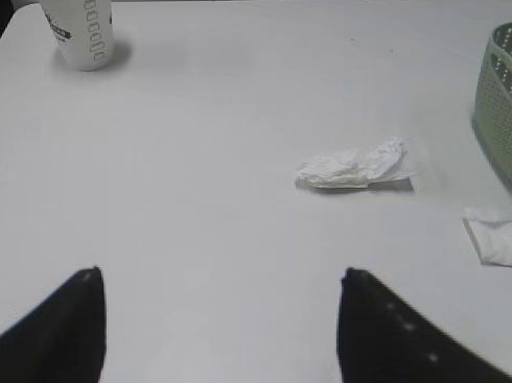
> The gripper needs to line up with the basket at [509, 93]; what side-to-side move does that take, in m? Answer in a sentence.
The lateral offset of the basket at [509, 93] from the gripper fingertips is 0.244 meters to the right.
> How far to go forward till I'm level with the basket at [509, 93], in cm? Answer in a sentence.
For the fingertips to be even with the basket at [509, 93], the arm must advance 32.7 centimeters.
